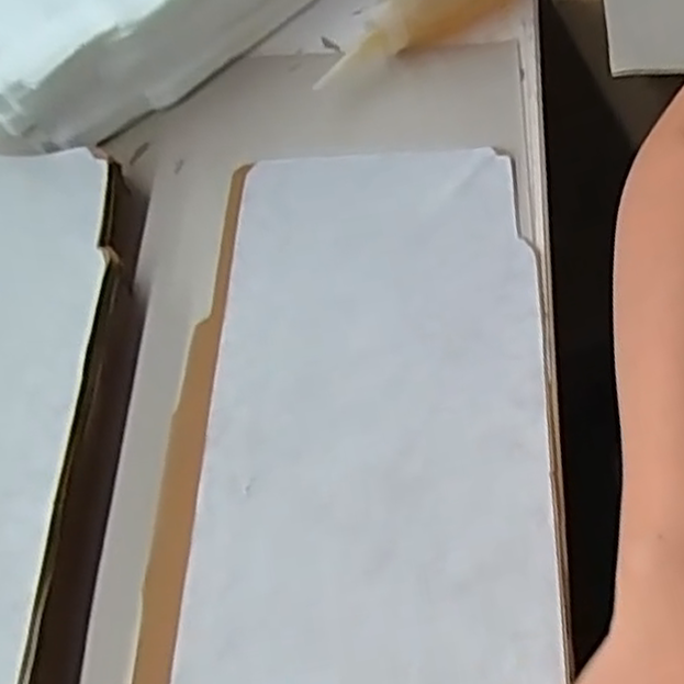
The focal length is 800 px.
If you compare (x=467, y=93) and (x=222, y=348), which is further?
(x=467, y=93)

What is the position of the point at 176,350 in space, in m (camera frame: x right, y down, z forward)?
(-0.088, 0.006, 0.468)

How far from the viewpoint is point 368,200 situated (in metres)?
0.481

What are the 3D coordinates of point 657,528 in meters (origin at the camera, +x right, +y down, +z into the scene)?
(0.127, 0.075, 0.303)

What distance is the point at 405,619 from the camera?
36.3 cm

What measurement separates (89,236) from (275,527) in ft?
0.663

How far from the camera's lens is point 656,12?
55.7 centimetres

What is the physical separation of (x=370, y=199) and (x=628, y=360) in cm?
19.5

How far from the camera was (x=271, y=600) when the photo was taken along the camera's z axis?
0.375m

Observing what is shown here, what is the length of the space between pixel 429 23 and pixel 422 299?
0.664 feet

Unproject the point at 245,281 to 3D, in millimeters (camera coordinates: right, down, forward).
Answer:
(-51, -33, 469)

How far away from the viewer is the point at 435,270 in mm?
456

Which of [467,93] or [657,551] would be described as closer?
[657,551]

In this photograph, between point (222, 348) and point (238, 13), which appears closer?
point (222, 348)

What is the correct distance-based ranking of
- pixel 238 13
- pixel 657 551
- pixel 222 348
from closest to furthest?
1. pixel 657 551
2. pixel 222 348
3. pixel 238 13

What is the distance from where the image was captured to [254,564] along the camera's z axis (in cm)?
38.5

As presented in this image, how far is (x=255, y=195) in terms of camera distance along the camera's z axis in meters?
0.493

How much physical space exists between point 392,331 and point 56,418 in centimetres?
17.5

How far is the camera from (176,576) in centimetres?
39.8

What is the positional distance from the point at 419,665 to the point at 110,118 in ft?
1.247

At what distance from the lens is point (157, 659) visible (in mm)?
382

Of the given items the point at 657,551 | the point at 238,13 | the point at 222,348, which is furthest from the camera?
the point at 238,13

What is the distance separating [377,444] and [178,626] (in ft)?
0.407
